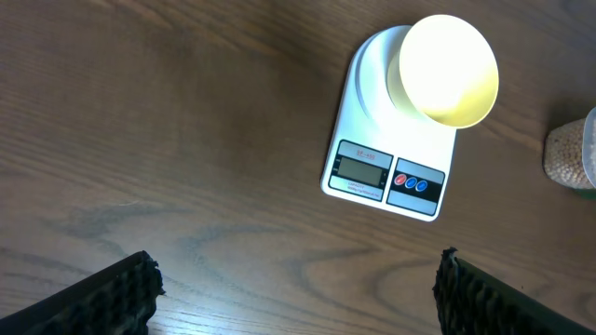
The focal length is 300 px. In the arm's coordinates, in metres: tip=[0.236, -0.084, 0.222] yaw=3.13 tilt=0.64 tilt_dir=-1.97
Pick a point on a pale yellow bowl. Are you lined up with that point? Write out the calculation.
Pale yellow bowl: pixel (448, 61)
Where the gripper would land if lowered straight down: (237, 227)
Error right in the picture: about 0.222 m
Error up in the picture: about 0.188 m
Picture right, in the arm's axes = (cos(yaw), sin(yaw)) = (cos(3.13), sin(3.13)) = (-1.000, 0.012)
Picture up, in the arm's axes = (-sin(yaw), cos(yaw)) = (-0.012, -1.000)
Move = error right * picture right + error up * picture up = 0.222 * (-1.000, 0.012) + 0.188 * (-0.012, -1.000) = (-0.224, -0.185) m
New position = tip + move = (0.236, -0.084) + (-0.224, -0.185) = (0.012, -0.269) m
Distance to move = sqrt((-0.224)^2 + (-0.185)^2) = 0.291 m
Lined up (within 0.02 m)? 0.291 >= 0.02, so no
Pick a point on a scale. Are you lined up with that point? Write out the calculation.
Scale: pixel (387, 166)
Where the gripper would land if lowered straight down: (237, 227)
Error right in the picture: about 0.163 m
Error up in the picture: about 0.070 m
Picture right, in the arm's axes = (cos(yaw), sin(yaw)) = (cos(3.13), sin(3.13)) = (-1.000, 0.012)
Picture up, in the arm's axes = (-sin(yaw), cos(yaw)) = (-0.012, -1.000)
Move = error right * picture right + error up * picture up = 0.163 * (-1.000, 0.012) + 0.070 * (-0.012, -1.000) = (-0.164, -0.068) m
New position = tip + move = (0.236, -0.084) + (-0.164, -0.068) = (0.072, -0.152) m
Distance to move = sqrt((-0.164)^2 + (-0.068)^2) = 0.178 m
Lined up (within 0.02 m)? 0.178 >= 0.02, so no
